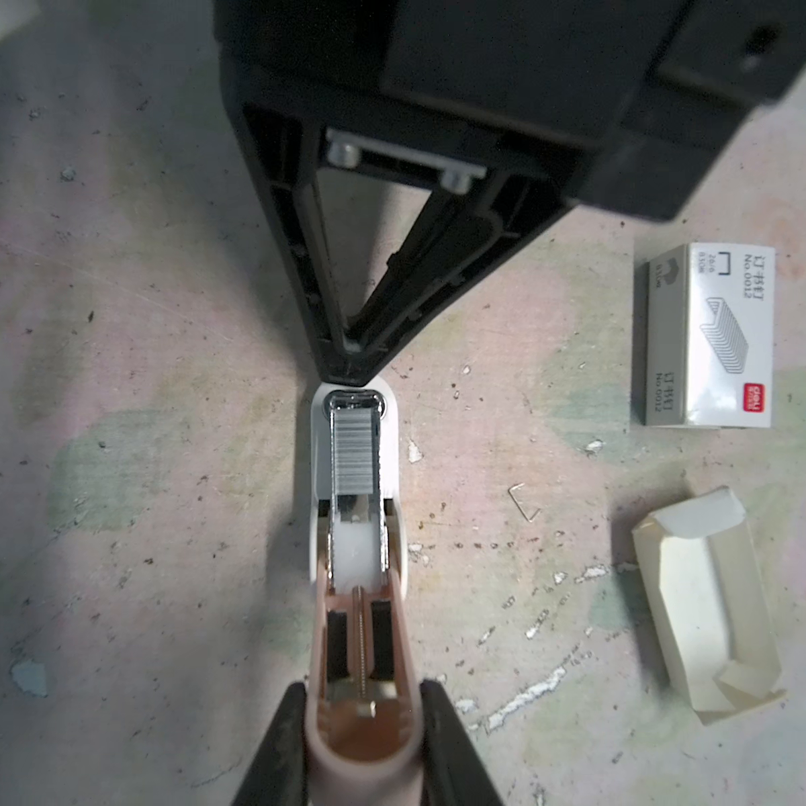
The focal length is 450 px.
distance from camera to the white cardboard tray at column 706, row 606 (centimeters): 15.9
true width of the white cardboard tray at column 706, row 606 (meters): 0.039
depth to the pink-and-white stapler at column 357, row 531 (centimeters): 13.0
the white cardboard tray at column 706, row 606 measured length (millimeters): 66
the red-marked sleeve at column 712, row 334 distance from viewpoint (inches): 5.6
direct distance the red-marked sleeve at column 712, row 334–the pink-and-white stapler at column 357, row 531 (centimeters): 12.5
